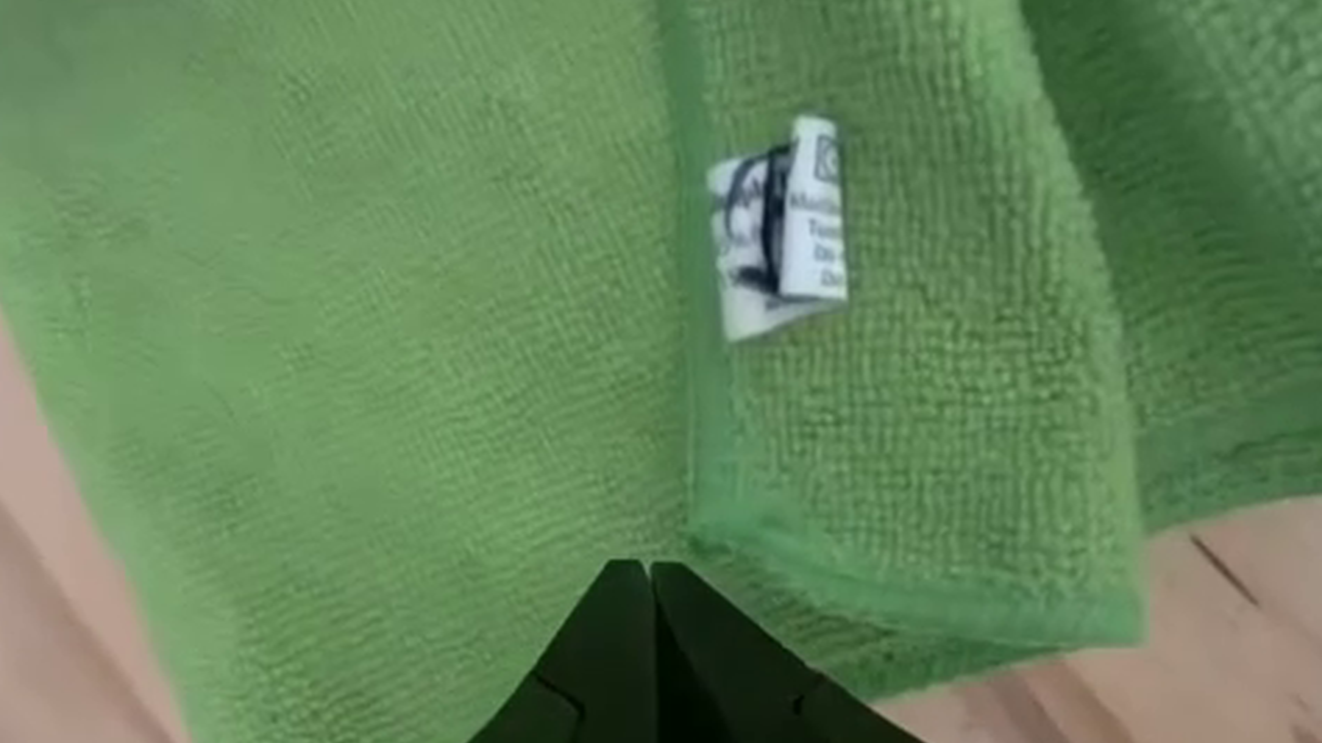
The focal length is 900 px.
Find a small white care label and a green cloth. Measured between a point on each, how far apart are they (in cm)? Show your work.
Small white care label: pixel (777, 187), depth ≈ 11.2 cm
Green cloth: pixel (324, 171), depth ≈ 13.8 cm
Difference in the image plane ≈ 6.4 cm
Depth difference = 13.8 - 11.2 = 2.6 cm
Total distance = √(difference in the image plane² + depth difference²) = √(6.4² + 2.6²) = 6.9 cm
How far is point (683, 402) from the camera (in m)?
0.13
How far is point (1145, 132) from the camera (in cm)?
10.8
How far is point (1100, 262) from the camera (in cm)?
10.4
